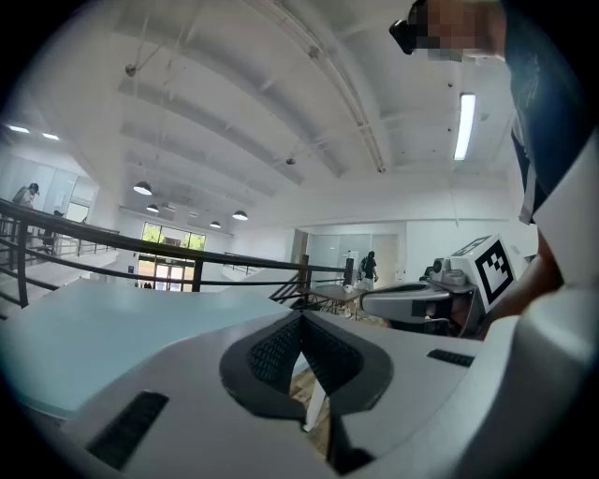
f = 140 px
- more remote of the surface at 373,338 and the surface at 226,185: The surface at 226,185.
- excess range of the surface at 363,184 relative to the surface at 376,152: 0.9 metres.
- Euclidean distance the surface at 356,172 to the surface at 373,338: 4.3 metres.
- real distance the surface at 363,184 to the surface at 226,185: 4.7 metres.
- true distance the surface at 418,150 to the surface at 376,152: 1.0 metres.
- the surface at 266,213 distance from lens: 5.3 metres.
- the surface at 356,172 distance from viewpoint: 3.6 metres.
